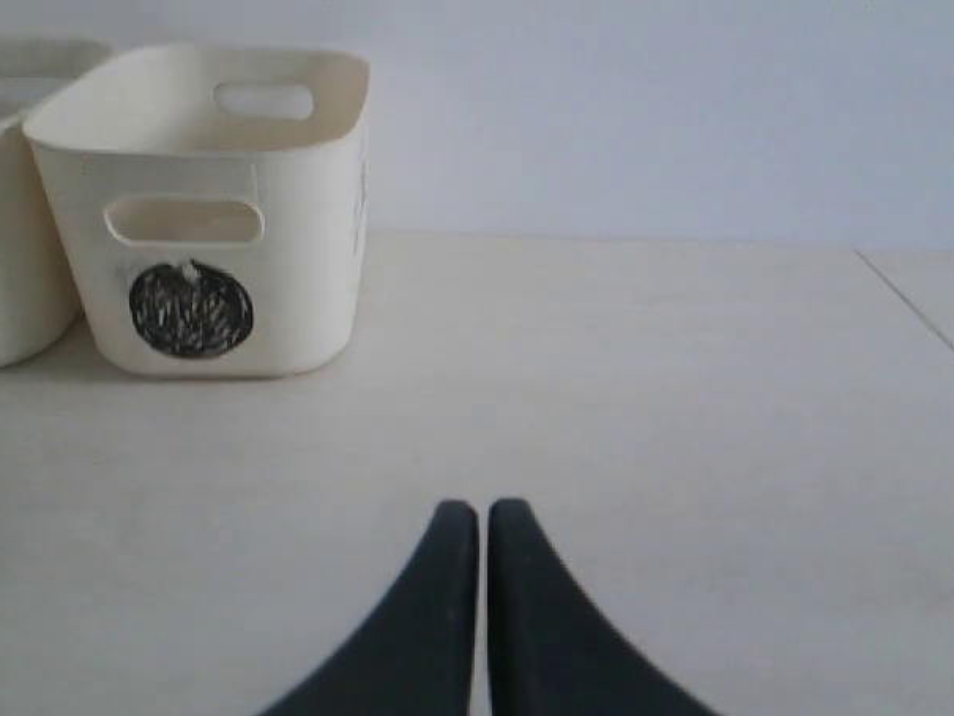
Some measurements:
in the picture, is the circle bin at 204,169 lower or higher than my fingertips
In the picture, the circle bin at 204,169 appears higher than the fingertips.
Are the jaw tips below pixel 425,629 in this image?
No.
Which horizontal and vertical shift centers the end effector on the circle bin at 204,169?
You'd go 144 millimeters to the left and 17 millimeters up.
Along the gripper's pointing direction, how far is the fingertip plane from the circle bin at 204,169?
305 millimeters more.
